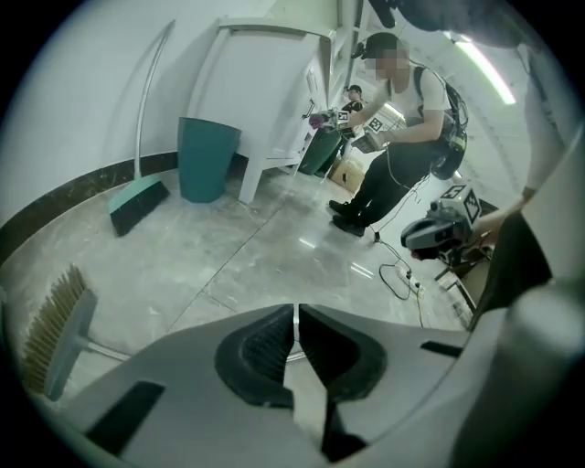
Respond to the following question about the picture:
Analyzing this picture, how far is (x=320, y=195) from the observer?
1.33m

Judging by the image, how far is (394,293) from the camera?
56.9 centimetres

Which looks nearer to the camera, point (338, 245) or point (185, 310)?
point (185, 310)

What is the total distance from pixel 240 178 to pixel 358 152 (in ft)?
9.43

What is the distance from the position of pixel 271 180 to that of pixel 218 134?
69.1 cm

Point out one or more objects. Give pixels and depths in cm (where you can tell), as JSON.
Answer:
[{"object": "floor", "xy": [273, 246], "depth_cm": 47.7}, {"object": "white bench", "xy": [273, 86]}]

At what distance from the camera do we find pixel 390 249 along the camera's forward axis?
108.1cm

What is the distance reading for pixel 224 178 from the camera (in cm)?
50.2

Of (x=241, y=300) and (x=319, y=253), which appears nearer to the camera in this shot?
(x=241, y=300)

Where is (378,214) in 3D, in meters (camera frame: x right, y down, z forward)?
(0.613, -0.145, 0.903)

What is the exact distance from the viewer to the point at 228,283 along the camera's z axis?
1.000 ft

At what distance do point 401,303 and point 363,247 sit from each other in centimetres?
39.7

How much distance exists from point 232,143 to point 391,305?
0.90 meters

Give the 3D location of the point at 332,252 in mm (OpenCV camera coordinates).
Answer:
(172, 83, 608)

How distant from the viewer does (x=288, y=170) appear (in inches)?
58.00

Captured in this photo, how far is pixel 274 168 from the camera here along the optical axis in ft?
4.49

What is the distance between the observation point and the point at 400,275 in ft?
2.43

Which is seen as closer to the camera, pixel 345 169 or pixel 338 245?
pixel 338 245
